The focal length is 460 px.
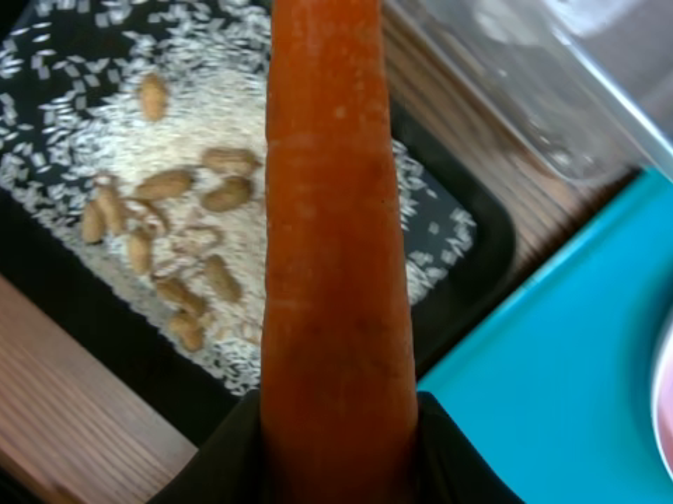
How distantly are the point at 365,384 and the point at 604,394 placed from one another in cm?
22.6

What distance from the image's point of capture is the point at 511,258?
0.234 metres

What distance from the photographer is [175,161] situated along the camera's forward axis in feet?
0.770

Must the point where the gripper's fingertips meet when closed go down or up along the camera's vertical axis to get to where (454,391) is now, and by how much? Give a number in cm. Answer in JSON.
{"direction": "down", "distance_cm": 4.3}

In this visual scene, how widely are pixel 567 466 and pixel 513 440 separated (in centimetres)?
3.4

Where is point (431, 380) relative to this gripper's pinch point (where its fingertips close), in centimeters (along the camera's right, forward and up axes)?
(5.2, 14.9, -3.5)

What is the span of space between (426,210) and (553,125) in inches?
2.80

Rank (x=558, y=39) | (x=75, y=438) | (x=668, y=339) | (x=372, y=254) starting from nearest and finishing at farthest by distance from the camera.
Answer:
(x=372, y=254) → (x=558, y=39) → (x=668, y=339) → (x=75, y=438)

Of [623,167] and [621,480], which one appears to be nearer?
[623,167]

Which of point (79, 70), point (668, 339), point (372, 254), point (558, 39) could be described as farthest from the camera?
point (79, 70)

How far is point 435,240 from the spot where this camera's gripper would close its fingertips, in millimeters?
153

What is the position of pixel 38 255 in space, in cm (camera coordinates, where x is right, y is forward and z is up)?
(-17.0, 25.8, -0.2)

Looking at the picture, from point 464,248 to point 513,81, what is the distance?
0.083 m

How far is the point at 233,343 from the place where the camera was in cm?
25.6

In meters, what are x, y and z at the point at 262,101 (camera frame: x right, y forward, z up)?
(-0.037, 0.227, 0.075)

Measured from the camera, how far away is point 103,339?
0.870ft

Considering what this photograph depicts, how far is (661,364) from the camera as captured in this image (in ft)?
0.705

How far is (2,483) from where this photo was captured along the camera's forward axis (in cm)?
29.6

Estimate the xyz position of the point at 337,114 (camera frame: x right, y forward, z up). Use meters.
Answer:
(0.000, 0.080, 0.024)

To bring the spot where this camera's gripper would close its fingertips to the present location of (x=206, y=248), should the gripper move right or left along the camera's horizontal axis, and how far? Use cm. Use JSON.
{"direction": "left", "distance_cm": 6.8}

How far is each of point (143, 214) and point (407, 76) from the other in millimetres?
153

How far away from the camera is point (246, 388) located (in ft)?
0.861

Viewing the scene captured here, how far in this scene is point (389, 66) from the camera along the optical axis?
0.728 feet

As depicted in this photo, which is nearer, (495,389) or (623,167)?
(623,167)

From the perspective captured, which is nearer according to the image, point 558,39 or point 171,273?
point 558,39

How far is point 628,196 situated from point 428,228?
94mm

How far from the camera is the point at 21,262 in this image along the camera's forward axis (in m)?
0.261
